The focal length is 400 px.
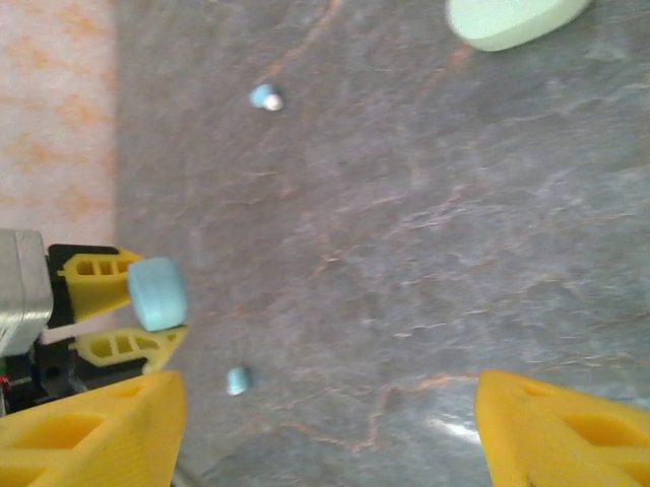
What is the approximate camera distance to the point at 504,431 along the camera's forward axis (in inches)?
3.13

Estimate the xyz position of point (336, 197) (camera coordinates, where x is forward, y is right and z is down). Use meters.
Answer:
(0.271, 0.005, -0.029)

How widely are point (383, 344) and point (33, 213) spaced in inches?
23.61

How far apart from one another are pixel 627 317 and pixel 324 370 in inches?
7.23

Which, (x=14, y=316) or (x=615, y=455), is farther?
(x=14, y=316)

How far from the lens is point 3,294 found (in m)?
0.146

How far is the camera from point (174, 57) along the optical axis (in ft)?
1.460

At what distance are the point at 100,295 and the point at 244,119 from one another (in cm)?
19.1

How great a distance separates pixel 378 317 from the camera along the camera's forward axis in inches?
9.73

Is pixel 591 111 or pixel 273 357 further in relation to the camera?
pixel 273 357

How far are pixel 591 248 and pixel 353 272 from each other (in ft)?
0.442

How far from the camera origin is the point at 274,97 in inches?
12.06

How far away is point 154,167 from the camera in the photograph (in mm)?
482

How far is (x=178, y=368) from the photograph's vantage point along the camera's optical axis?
44.0 centimetres

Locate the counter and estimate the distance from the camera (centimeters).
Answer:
[457,255], 21.1 centimeters

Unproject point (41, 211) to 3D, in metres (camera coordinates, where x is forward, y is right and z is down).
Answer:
(0.598, -0.438, -0.044)

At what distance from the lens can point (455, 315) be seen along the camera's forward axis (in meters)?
0.212

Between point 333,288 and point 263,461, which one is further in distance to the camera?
point 263,461
